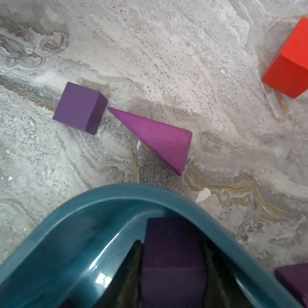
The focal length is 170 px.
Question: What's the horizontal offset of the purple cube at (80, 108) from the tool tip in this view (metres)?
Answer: About 0.072 m to the left.

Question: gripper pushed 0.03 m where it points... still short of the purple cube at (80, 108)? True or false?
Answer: True

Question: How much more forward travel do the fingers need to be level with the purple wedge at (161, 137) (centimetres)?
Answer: 5.1 cm forward.

